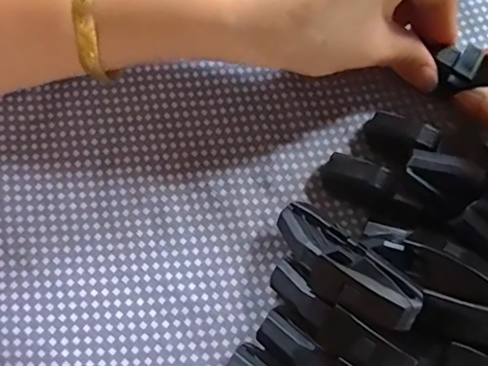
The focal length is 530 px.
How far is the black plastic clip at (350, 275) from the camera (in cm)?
22.4
